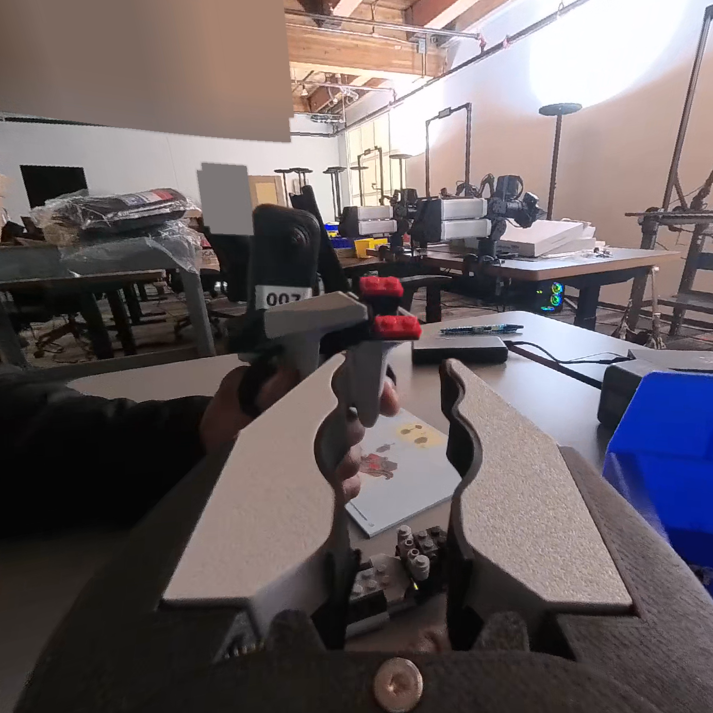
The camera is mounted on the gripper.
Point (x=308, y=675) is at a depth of two inches.
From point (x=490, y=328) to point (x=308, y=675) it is twenty-seven inches.
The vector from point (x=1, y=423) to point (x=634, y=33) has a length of two hundred two inches.
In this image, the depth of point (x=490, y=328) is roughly twenty-seven inches.
